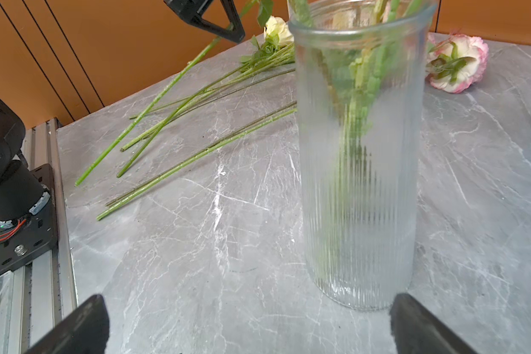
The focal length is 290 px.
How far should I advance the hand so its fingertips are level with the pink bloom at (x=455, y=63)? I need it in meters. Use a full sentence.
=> Looking down the gripper's axis, the fingertips are behind the pink bloom at (x=455, y=63) by 0.331 m.
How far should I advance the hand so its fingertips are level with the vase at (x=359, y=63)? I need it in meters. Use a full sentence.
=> Looking down the gripper's axis, the fingertips are behind the vase at (x=359, y=63) by 0.067 m.
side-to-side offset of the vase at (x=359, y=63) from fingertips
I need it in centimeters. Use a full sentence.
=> Taken left-right from the claw, the vase at (x=359, y=63) is located 5.1 cm to the right.
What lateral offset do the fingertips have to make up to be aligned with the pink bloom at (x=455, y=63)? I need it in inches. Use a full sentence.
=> Relative to the jaws, the side-to-side position of the pink bloom at (x=455, y=63) is 11.3 in to the right.
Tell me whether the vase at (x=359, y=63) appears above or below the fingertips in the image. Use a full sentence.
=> The vase at (x=359, y=63) appears above the fingertips in the image.
